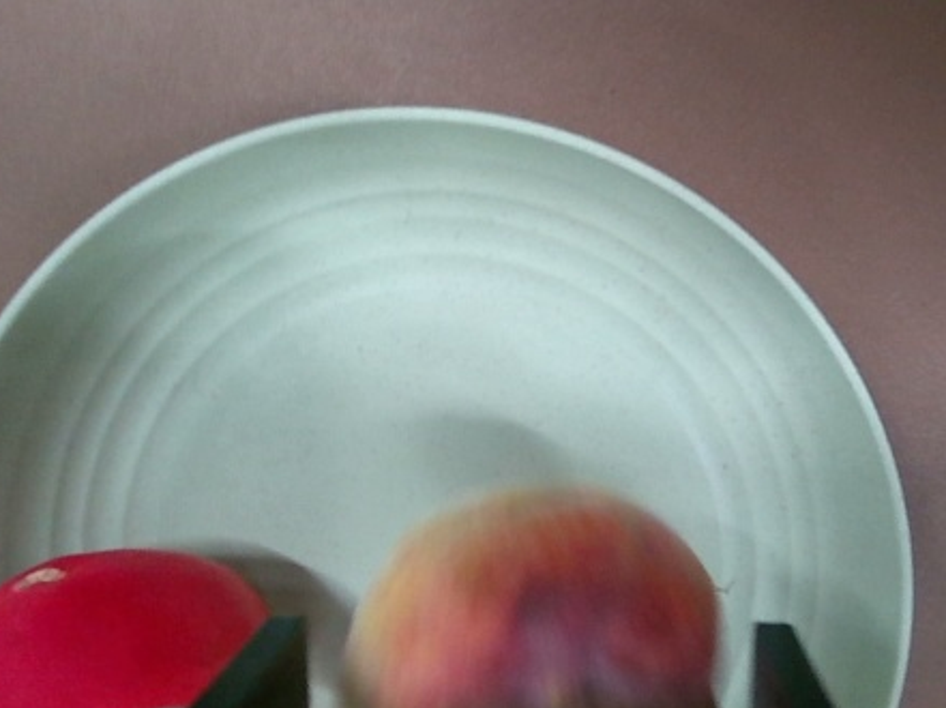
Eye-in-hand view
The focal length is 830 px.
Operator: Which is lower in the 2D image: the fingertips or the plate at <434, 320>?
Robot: the fingertips
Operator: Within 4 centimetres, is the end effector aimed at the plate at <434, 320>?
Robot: no
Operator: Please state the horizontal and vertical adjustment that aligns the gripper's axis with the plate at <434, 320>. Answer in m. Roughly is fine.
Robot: 0.03 metres left, then 0.06 metres up
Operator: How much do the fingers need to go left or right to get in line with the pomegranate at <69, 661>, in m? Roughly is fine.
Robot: 0.08 metres left
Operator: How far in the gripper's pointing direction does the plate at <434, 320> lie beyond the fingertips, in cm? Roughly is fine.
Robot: approximately 5 centimetres
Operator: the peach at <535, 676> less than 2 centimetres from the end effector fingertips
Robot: no
